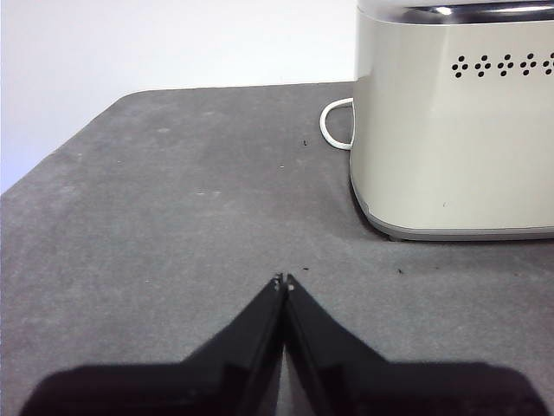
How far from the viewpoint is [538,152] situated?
27.0 centimetres

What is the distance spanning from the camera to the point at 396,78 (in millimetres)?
261

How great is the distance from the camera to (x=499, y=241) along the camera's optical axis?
32.9 cm

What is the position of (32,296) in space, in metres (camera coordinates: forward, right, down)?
(0.310, -0.197, 0.069)

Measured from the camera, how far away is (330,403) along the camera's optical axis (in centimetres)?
6.6

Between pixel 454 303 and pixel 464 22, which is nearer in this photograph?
pixel 464 22

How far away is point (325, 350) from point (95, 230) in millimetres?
352

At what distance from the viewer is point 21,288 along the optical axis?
32.0 cm

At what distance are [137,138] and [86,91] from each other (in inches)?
11.12

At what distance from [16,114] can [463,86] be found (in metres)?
0.843

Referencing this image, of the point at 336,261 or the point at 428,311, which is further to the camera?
the point at 336,261

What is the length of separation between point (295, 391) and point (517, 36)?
235 millimetres

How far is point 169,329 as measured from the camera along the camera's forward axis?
10.80 inches

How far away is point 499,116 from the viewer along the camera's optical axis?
0.839 feet

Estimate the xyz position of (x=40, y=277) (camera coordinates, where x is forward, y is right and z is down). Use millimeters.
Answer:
(328, -202, 58)

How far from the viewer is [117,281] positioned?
319 millimetres

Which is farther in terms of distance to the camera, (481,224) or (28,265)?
(28,265)
